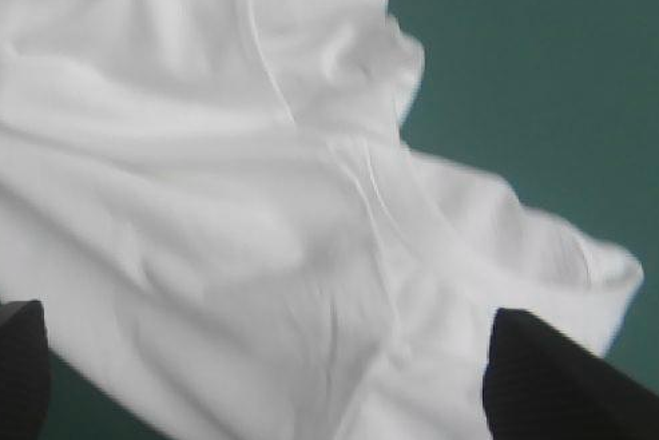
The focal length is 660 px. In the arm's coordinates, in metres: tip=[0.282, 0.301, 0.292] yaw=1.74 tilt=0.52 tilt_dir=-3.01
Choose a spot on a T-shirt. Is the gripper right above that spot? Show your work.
T-shirt: pixel (169, 129)
Where the gripper would land: (251, 309)
Offset right in the image ≈ -0.041 m
Offset up in the image ≈ 0.083 m
Image right, in the arm's axes = (cos(yaw), sin(yaw)) = (cos(1.74), sin(1.74)) = (-0.168, 0.986)
Image up, in the arm's axes = (-sin(yaw), cos(yaw)) = (-0.986, -0.168)
Move = offset right * image right + offset up * image up = -0.041 * (-0.168, 0.986) + 0.083 * (-0.986, -0.168) = (-0.075, -0.054) m
Goal = tip + move = (0.282, 0.301) + (-0.075, -0.054) = (0.207, 0.247) m
Length of the move = sqrt((-0.075)^2 + (-0.054)^2) = 0.092 m
Lined up (within 0.02 m)? 0.092 >= 0.02, so no
